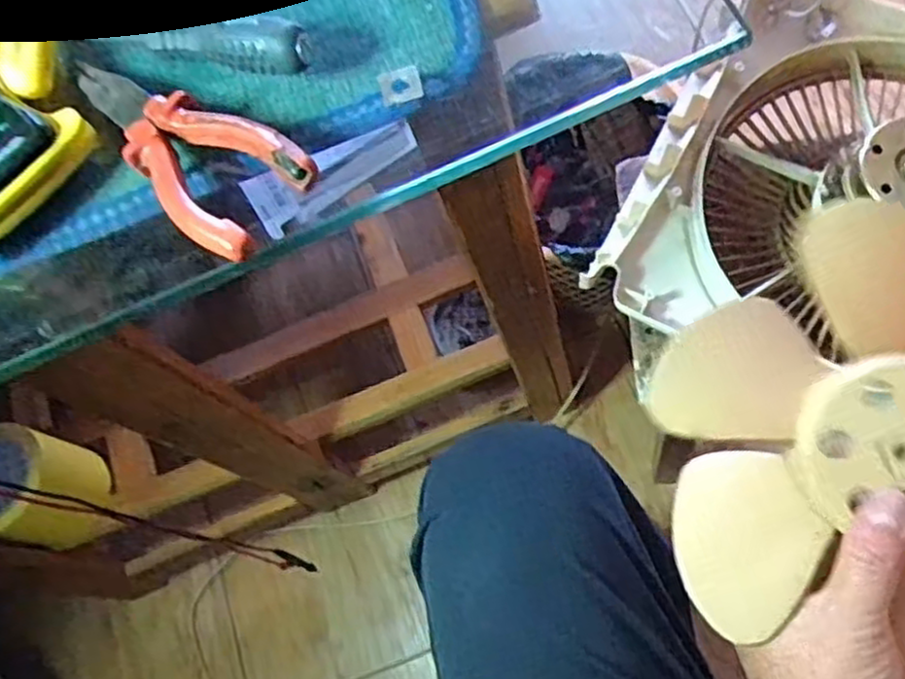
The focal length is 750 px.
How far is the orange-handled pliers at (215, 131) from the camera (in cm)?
30.3
